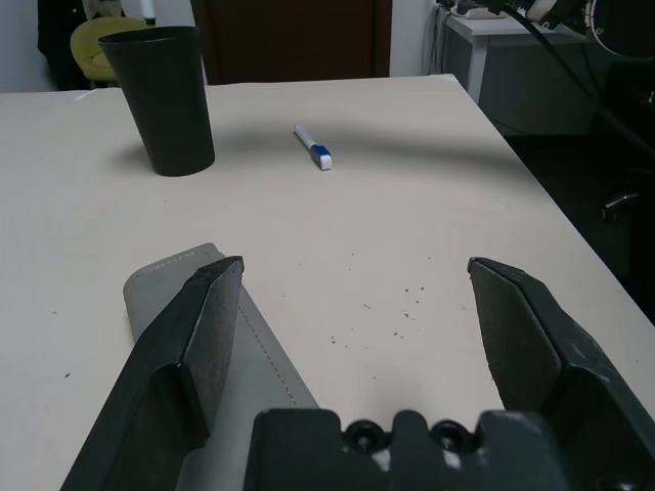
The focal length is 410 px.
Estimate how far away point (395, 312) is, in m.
0.231
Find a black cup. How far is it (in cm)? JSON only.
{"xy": [156, 61], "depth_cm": 35.0}
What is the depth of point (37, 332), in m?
0.234
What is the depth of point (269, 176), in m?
0.392
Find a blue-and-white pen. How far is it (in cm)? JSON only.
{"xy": [319, 152], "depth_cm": 39.4}
